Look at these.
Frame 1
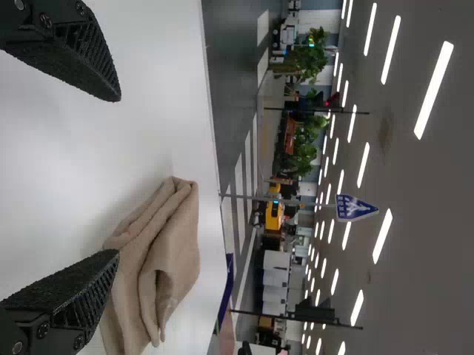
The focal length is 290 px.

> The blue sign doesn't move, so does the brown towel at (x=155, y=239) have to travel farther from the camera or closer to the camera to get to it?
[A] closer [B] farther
B
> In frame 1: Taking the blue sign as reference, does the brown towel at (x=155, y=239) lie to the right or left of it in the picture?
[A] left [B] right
A
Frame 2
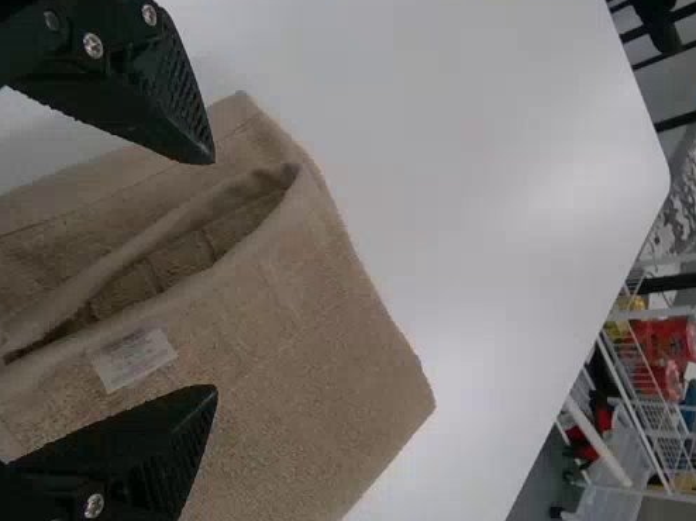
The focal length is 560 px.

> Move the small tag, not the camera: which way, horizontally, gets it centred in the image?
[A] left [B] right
B
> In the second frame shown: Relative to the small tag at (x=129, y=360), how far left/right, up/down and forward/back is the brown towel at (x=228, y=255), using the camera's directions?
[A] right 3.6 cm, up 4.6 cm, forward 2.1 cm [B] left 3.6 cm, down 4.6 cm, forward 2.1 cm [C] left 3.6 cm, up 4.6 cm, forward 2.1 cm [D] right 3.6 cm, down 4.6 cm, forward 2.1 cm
A
